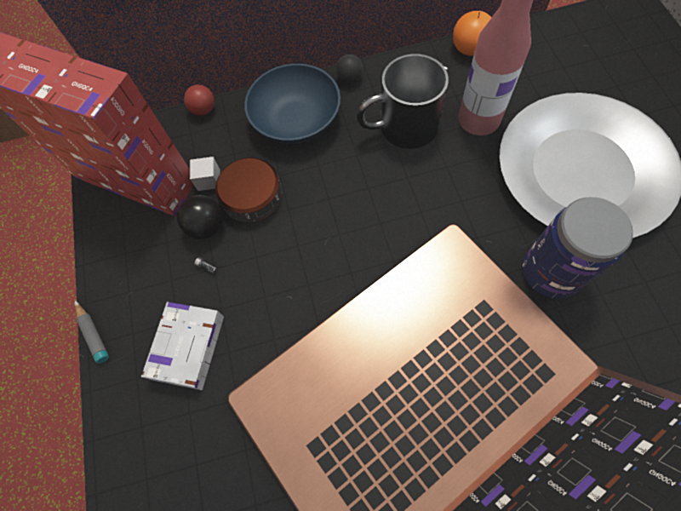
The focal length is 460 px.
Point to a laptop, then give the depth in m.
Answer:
(457, 404), 0.509 m

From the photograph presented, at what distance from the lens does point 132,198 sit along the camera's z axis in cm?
64.3

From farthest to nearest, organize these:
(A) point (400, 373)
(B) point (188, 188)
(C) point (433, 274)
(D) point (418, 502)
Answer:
1. (B) point (188, 188)
2. (C) point (433, 274)
3. (A) point (400, 373)
4. (D) point (418, 502)

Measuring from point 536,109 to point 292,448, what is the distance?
0.543m

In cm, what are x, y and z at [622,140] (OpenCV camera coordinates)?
(38.4, -15.7, 63.2)

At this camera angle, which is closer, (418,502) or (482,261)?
(418,502)

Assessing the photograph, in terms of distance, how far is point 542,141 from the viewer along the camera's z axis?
64.2 cm

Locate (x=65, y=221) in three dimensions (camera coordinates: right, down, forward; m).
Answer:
(-1.019, -0.124, 1.721)

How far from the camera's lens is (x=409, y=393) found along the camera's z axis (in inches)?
20.32

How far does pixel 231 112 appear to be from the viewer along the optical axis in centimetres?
70.1

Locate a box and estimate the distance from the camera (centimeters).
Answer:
[92,123], 46.2 centimeters

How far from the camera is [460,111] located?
657 millimetres

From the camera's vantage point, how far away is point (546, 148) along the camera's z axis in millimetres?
638

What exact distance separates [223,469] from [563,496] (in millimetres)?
340

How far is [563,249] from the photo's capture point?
468 millimetres

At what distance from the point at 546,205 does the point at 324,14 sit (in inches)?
23.40

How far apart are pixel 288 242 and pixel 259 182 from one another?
87mm

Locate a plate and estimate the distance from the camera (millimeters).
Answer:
(591, 158), 627 millimeters

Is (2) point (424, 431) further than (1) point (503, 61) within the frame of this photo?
No

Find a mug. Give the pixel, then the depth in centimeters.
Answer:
(410,88), 65.8 centimeters

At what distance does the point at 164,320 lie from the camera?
0.551m
